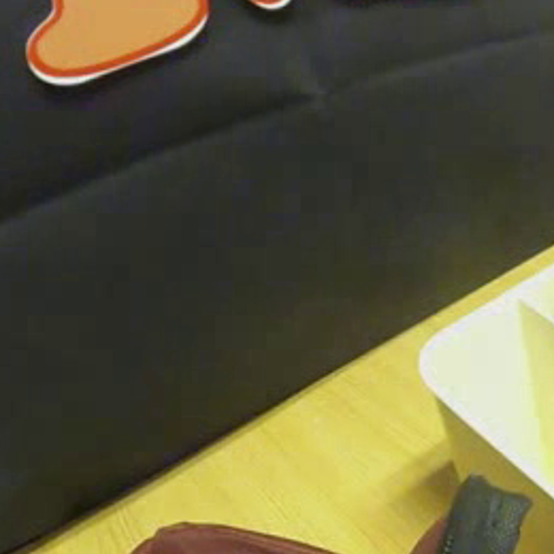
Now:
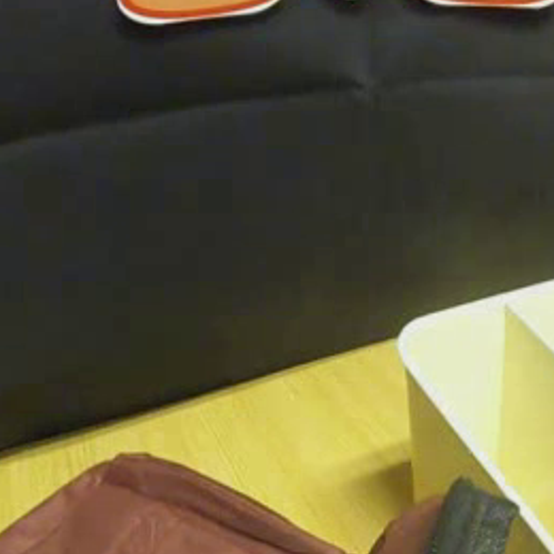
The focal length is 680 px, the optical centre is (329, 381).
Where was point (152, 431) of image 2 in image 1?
[188, 485]
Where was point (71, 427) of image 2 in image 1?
[107, 496]
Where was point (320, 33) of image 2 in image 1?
[255, 51]
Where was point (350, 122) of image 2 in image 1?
[308, 135]
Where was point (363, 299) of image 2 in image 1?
[366, 303]
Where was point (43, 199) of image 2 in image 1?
[17, 286]
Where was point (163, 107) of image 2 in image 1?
[111, 165]
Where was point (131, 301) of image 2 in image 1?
[135, 365]
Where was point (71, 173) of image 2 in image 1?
[37, 254]
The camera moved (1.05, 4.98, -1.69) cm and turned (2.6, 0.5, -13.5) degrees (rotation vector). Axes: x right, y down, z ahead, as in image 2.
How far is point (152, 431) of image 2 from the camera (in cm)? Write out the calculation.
Same point in image 1: (188, 485)
Lens distortion: too large to triangulate
Depth ≈ 65.3 cm
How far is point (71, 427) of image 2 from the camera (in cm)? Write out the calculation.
Same point in image 1: (107, 496)
Lens distortion: too large to triangulate
Depth ≈ 62.7 cm
